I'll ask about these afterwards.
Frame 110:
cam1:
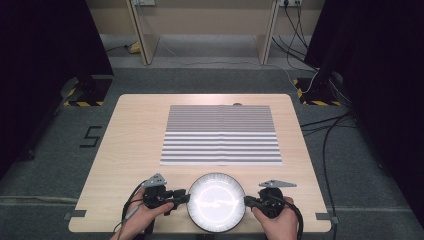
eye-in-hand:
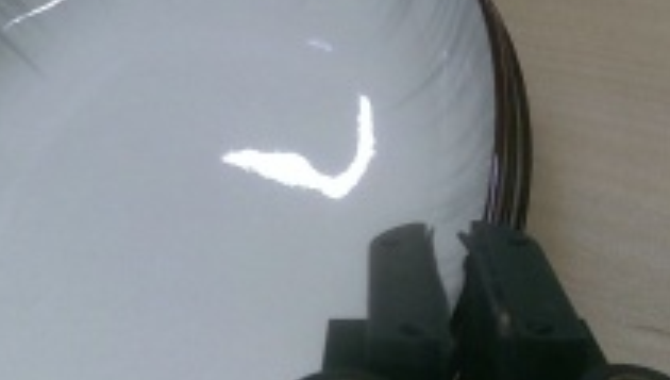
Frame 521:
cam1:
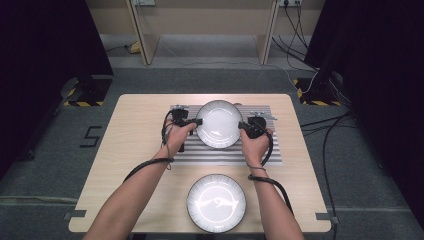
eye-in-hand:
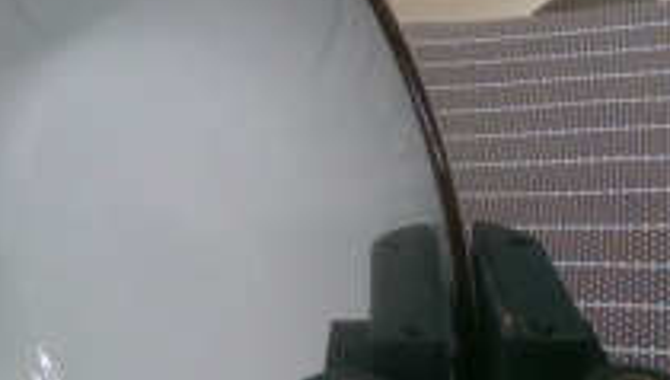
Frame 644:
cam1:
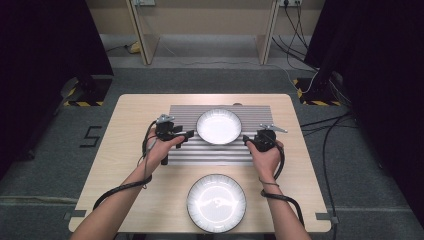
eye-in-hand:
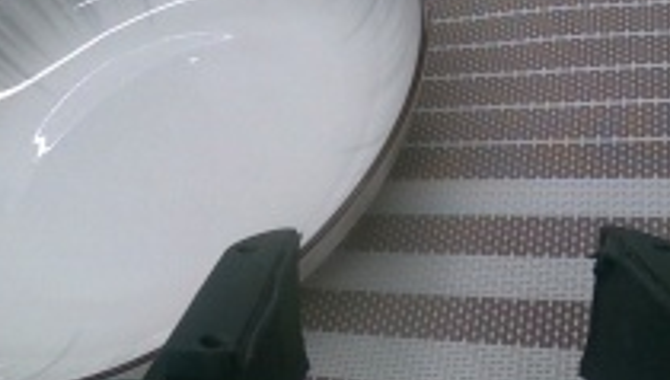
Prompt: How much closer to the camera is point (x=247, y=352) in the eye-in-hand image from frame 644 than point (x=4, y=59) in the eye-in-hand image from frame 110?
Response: 0.137 metres

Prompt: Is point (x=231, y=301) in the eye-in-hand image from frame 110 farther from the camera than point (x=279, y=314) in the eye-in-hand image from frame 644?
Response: yes

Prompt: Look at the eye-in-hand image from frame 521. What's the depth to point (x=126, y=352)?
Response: 0.184 metres

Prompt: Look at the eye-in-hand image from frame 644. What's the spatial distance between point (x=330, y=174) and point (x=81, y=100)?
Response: 0.110 metres

